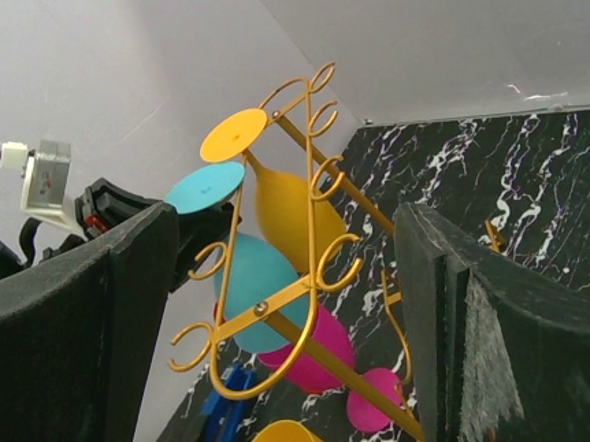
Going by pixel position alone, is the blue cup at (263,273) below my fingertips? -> Yes.
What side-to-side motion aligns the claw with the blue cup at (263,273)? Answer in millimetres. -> Roughly 35 millimetres to the left.
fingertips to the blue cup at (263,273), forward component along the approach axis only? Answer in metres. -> About 0.14 metres, forward only.
